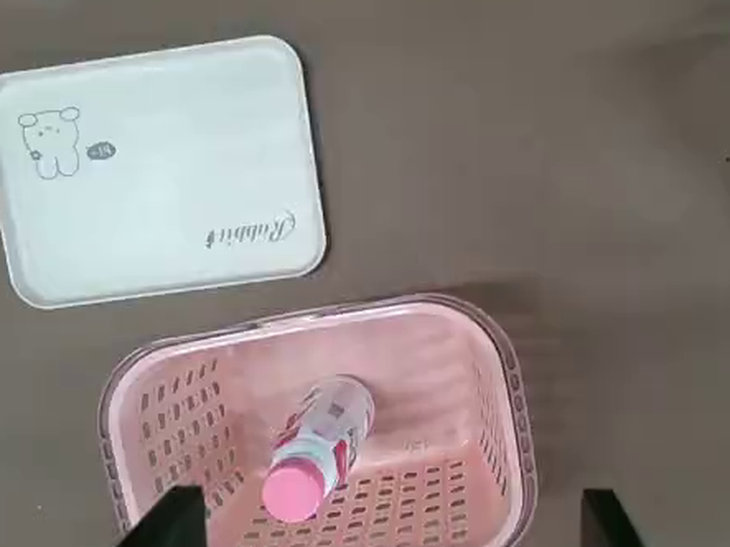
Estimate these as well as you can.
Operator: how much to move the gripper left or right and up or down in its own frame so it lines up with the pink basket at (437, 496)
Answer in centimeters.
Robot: Move 0.7cm to the right and 17.3cm down.
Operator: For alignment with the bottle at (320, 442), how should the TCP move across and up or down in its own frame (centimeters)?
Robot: Move 7.5cm to the left and 9.4cm down.
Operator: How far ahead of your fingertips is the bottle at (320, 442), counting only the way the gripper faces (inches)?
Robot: Around 11.2in forward.
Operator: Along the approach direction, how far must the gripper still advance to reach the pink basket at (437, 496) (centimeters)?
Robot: Still 37.0cm.
